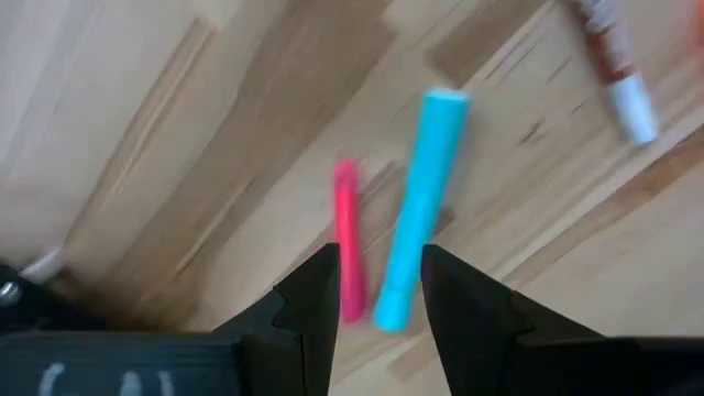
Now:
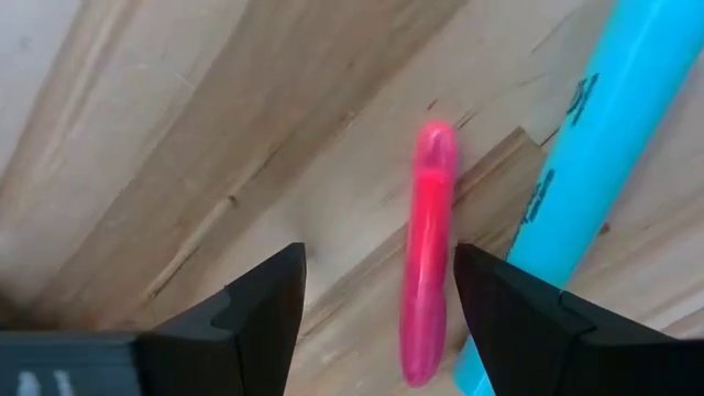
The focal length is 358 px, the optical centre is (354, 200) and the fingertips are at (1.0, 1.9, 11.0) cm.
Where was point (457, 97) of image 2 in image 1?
[354, 146]
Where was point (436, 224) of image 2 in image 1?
[351, 221]
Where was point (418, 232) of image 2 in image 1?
[341, 226]
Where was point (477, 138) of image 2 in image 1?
[369, 167]
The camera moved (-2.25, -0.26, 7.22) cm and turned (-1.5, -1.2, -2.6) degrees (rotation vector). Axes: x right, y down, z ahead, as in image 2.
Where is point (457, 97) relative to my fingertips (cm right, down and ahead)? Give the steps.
In image 1: (354, 146)
Lens distortion: small
Without the rotation = (354, 146) rotated by (1.5, 1.2, 2.6) degrees = (364, 137)
Disparity in x = 364 - 457 = -93 px
Pixels from centre = 364 - 354 = 10 px
Depth = (focal length * move right - pixels from centre * move ahead) / disparity = (358 * (-2.25) - 10 * 7.22) / (-93) = (-805.5 - 72.2) / (-93) = -877.7 / (-93) = 9.4 cm
Right of the camera = (x - centre x) * depth / focal length = (457 - 354) * 9.4 / 358 = 2.7 cm
Down from the camera = (y - centre y) * depth / focal length = (97 - 200) * 9.4 / 358 = -2.7 cm
Offset = (right, down, depth) - fingertips = (2.7, -2.7, 9.4) - (1.0, 1.9, 11.0) = (1.7, -4.6, -1.6) cm
Between the fingers? no
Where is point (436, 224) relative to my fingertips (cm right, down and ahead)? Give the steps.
In image 1: (351, 221)
Lens distortion: small
Without the rotation = (351, 221) rotated by (1.5, 1.2, 2.6) degrees = (358, 212)
Disparity in x = 358 - 436 = -78 px
Pixels from centre = 358 - 354 = 4 px
Depth = (focal length * move right - pixels from centre * move ahead) / disparity = (358 * (-2.25) - 4 * 7.22) / (-78) = (-805.5 - 28.88) / (-78) = -834.38 / (-78) = 10.7 cm
Right of the camera = (x - centre x) * depth / focal length = (436 - 354) * 10.7 / 358 = 2.5 cm
Down from the camera = (y - centre y) * depth / focal length = (224 - 200) * 10.7 / 358 = 0.7 cm
Offset = (right, down, depth) - fingertips = (2.5, 0.7, 10.7) - (1.0, 1.9, 11.0) = (1.5, -1.2, -0.3) cm
Between the fingers? maybe
